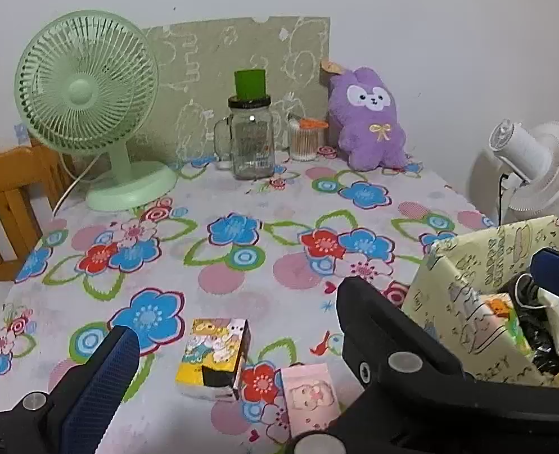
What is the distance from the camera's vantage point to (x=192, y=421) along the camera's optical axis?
0.770ft

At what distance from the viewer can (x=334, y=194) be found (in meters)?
0.544

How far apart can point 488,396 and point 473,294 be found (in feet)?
0.596

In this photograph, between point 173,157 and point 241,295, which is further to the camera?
point 173,157

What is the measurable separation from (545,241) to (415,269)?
161mm

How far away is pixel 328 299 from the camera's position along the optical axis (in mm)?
349

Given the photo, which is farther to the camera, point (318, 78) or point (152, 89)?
point (318, 78)

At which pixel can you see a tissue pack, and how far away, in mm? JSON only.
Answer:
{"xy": [313, 395], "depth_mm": 245}

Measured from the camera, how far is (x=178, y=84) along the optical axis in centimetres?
61.3

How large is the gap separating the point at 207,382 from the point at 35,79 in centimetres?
43.6

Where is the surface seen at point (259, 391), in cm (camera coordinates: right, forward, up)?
(-1.6, 26.0, -13.5)

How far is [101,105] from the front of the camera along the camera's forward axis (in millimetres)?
399

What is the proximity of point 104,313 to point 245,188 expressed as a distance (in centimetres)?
31.6

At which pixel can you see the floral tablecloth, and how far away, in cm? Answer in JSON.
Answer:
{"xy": [243, 223], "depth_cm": 47.4}

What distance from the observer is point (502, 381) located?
17.0 centimetres

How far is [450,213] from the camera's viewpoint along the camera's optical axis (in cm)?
48.9

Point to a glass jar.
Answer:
[251,139]

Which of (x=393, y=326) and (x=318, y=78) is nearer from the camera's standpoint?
(x=393, y=326)

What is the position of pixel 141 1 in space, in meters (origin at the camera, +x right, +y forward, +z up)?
(-0.251, 0.508, 0.422)

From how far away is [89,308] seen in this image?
0.338 m
